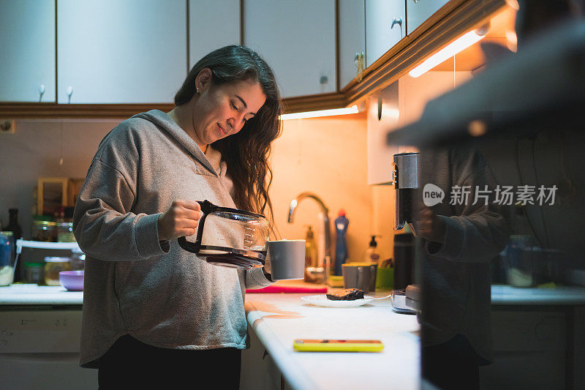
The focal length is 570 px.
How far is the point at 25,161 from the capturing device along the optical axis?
282 cm

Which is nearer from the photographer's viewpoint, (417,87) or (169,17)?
(417,87)

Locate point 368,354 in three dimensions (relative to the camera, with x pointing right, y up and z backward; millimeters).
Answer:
(141, -293, -1042)

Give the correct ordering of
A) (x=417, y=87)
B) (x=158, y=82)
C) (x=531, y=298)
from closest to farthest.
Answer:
(x=531, y=298) < (x=417, y=87) < (x=158, y=82)

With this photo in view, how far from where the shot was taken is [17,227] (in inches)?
108

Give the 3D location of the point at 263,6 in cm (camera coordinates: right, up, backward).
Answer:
(-12, 80, -242)

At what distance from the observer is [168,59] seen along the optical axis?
2539mm

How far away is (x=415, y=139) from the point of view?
86cm

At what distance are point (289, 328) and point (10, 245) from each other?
1795 millimetres

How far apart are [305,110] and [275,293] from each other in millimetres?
742

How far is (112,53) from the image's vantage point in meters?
2.54

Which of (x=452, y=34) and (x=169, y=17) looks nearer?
(x=452, y=34)

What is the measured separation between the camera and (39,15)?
2555 millimetres

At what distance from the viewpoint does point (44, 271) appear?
260 centimetres

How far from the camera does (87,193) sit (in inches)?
51.5

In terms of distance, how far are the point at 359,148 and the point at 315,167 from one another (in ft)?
0.77

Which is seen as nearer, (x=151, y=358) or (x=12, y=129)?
(x=151, y=358)

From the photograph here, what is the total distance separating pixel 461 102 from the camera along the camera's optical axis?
672 mm

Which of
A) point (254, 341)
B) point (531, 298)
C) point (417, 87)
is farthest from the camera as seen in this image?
point (254, 341)

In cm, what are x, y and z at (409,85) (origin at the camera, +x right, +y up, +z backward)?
(36, 34, -176)

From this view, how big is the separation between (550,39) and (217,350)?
1147 millimetres

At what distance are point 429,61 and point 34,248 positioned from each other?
84.7 inches

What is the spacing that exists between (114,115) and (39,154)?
57 cm
